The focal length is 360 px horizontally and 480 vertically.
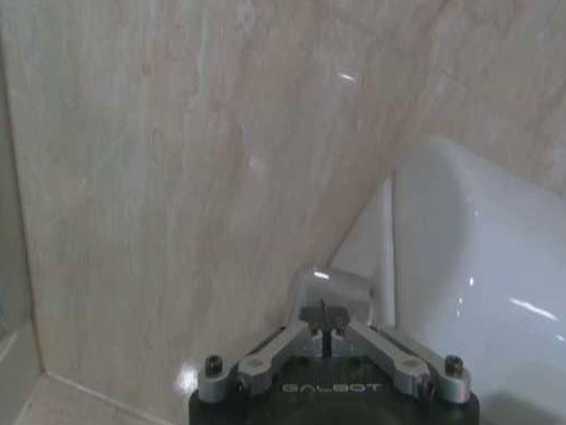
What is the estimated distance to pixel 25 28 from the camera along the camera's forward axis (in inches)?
13.03

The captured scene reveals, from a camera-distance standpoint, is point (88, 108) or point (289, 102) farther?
point (88, 108)

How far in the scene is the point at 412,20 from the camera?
0.278 metres

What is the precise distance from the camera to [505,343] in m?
0.173

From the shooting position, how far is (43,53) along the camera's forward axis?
1.110ft

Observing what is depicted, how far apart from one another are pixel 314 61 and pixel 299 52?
14 mm

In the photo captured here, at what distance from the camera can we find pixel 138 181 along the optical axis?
0.378m

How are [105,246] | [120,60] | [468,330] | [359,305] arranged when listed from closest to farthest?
[468,330]
[359,305]
[120,60]
[105,246]

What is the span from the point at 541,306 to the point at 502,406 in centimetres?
4.6

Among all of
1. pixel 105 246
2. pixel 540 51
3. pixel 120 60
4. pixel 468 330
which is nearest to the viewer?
pixel 468 330

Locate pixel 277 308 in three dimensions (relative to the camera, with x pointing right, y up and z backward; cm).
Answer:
(-0.6, -8.6, -43.3)

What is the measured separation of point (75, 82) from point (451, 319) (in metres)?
0.349

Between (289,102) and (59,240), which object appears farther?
(59,240)

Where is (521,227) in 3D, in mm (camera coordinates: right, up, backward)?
(140, -7, -201)

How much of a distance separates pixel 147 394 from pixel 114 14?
1.320ft

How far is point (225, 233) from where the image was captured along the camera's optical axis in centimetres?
39.0

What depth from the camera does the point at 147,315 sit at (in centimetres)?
46.0

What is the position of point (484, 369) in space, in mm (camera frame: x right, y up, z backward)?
(103, -60, -177)

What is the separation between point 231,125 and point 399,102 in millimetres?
154

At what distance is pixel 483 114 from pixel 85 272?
17.52 inches

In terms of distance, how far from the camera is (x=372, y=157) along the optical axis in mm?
332

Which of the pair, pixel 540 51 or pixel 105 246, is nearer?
pixel 540 51

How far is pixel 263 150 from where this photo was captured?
0.344 meters
